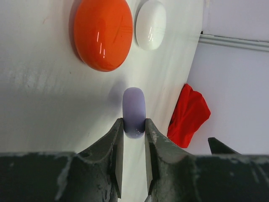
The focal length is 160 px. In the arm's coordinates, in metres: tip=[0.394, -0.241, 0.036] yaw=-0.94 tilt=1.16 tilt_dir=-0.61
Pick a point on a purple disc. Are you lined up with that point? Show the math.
Purple disc: at (134, 109)
Spot straight below the gripper: (109, 114)
Offset right in the picture: about -0.004 m
Offset up in the picture: about 0.018 m
Picture right, in the arm's axes = (cos(yaw), sin(yaw)) = (cos(-0.94), sin(-0.94)) = (0.590, -0.808)
Picture up, in the arm's axes = (-sin(yaw), cos(yaw)) = (0.808, 0.590)
Move = offset right * picture right + offset up * picture up = -0.004 * (0.590, -0.808) + 0.018 * (0.808, 0.590) = (0.012, 0.014) m
New position = tip + move = (0.394, -0.241) + (0.012, 0.014) = (0.406, -0.227) m
Length of the move = sqrt(0.012^2 + 0.014^2) = 0.018 m
Lined up (within 0.02 m)? 0.018 < 0.02, so yes
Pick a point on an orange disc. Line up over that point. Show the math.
Orange disc: at (101, 33)
Spot straight below the gripper: (109, 114)
Offset right in the picture: about -0.026 m
Offset up in the picture: about 0.080 m
Picture right, in the arm's axes = (cos(yaw), sin(yaw)) = (cos(-0.94), sin(-0.94)) = (0.590, -0.808)
Picture up, in the arm's axes = (-sin(yaw), cos(yaw)) = (0.808, 0.590)
Move = offset right * picture right + offset up * picture up = -0.026 * (0.590, -0.808) + 0.080 * (0.808, 0.590) = (0.049, 0.068) m
New position = tip + move = (0.394, -0.241) + (0.049, 0.068) = (0.443, -0.173) m
Length of the move = sqrt(0.049^2 + 0.068^2) = 0.084 m
Lined up already (within 0.02 m)? 0.084 >= 0.02, so no
